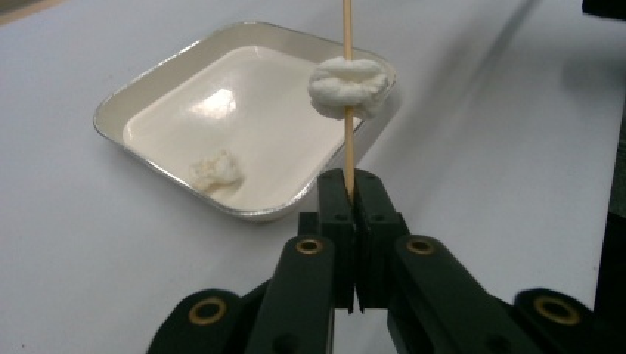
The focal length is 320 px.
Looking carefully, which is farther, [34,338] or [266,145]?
[266,145]

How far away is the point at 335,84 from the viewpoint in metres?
0.10

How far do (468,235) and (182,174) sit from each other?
0.505 feet

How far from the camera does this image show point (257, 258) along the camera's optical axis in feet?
0.49

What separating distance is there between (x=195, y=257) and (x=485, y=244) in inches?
5.35

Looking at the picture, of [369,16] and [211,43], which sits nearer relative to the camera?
[211,43]

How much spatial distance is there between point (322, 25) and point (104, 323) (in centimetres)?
27.3

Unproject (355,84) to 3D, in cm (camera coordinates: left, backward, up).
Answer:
(-1.2, -9.4, 2.7)

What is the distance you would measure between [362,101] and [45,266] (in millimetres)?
166

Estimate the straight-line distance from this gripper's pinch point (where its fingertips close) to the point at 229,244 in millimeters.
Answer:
69

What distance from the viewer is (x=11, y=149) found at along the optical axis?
20.3 cm

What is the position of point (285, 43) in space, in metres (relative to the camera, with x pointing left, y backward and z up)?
(0.022, -0.253, 0.106)

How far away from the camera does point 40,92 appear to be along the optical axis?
242 mm

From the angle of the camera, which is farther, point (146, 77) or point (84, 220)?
point (146, 77)

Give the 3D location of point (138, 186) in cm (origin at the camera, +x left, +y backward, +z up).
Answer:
(9.9, -18.0, -0.5)

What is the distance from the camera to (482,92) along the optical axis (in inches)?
8.65

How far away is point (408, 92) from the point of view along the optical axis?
224mm

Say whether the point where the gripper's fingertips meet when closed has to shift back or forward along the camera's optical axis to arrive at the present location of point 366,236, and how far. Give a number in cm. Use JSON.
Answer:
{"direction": "back", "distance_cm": 3.9}

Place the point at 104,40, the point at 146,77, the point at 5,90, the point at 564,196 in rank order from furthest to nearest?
the point at 104,40 → the point at 5,90 → the point at 146,77 → the point at 564,196

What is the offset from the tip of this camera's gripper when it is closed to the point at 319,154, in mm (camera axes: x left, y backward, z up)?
(6, -74, 21)

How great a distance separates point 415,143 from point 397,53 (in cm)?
10.2

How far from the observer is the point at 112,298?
0.459 ft

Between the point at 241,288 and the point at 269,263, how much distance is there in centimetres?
1.6

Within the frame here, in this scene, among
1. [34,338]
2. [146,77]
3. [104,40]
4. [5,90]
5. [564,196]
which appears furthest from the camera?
[104,40]

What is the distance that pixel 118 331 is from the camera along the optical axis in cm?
13.1

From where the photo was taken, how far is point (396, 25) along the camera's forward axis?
28.5cm

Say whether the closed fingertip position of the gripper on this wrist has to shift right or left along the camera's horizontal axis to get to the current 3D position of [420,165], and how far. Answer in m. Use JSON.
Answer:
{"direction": "right", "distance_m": 0.051}
